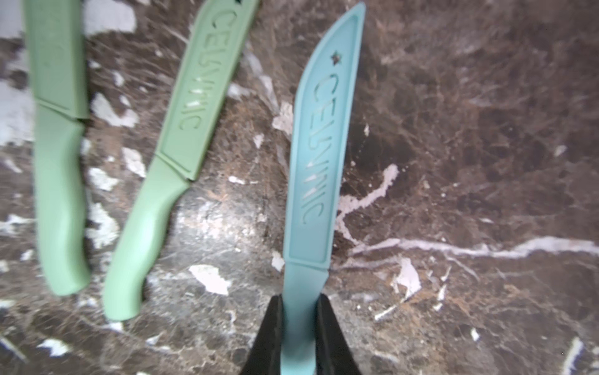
- Which is closest to the camera between pixel (519, 137) and pixel (458, 310)? Format: JSON
- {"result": "pixel (519, 137)"}
- How far is pixel (210, 259) from me, looking through this camera? In centimetres, please. Format: JSON
- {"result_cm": 11}
- 30 cm: is pixel (462, 310) farther than that from the camera? Format: JSON
- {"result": false}
- Tell me the distance from the camera to pixel (302, 25). In centimetres, please. Format: JSON
- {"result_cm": 9}
- What is the direct line distance between pixel (158, 222) and pixel (462, 310)? In centimetres, please. Format: JSON
- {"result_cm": 17}
- Depth reading at pixel (424, 199)? In centimetres, please. Format: JSON
- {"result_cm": 11}
- Give me the depth of pixel (158, 222). In centimetres, please. Format: JSON
- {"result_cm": 10}
